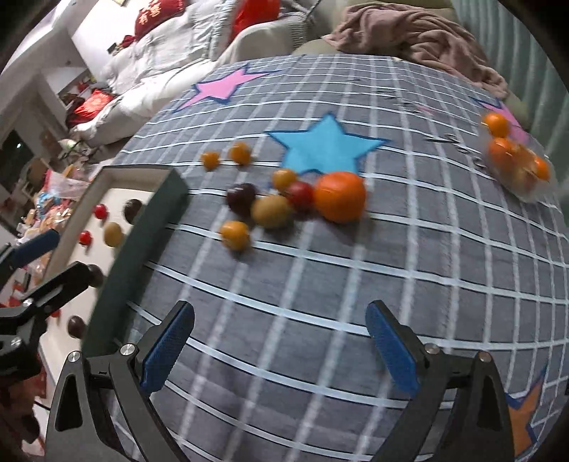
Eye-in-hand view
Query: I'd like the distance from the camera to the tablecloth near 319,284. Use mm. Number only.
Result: 141
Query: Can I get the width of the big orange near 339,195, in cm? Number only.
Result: 4
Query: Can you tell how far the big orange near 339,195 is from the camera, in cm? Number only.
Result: 14
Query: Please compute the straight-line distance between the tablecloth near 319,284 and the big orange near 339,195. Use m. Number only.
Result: 0.06
